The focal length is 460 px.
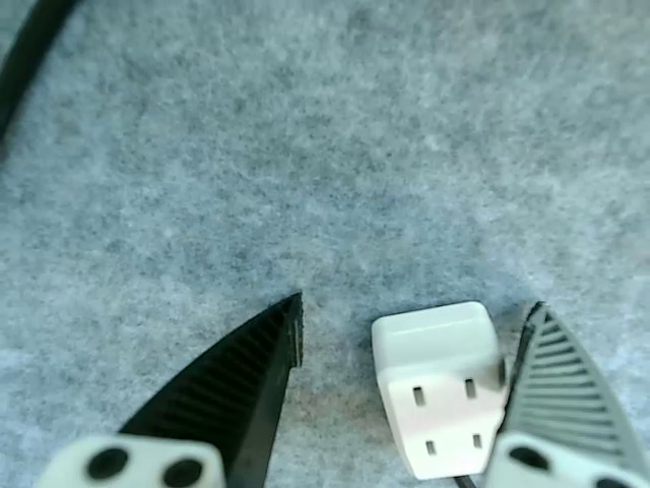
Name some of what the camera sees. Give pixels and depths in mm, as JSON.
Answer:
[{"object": "white outlet socket", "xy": [439, 384], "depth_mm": 106}]

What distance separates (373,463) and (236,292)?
77 mm

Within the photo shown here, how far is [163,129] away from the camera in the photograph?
9.9cm

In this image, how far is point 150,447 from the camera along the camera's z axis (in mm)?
74

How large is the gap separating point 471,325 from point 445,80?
0.06 m

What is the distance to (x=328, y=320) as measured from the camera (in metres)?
0.12

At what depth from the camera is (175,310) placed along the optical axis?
0.401 feet

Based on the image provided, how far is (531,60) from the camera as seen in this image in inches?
3.61

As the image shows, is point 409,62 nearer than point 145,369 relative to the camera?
Yes

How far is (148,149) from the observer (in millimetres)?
101

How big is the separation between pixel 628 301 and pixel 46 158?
14.5 cm

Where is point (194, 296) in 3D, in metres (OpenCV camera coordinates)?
(-0.034, 0.013, 0.120)

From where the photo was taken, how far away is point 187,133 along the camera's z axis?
10.0 cm

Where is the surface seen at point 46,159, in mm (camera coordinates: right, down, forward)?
(-62, -19, 103)

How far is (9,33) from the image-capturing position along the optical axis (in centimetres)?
9.1

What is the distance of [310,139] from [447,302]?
5.5 cm

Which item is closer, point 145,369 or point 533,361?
point 533,361

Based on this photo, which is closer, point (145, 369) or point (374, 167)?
point (374, 167)
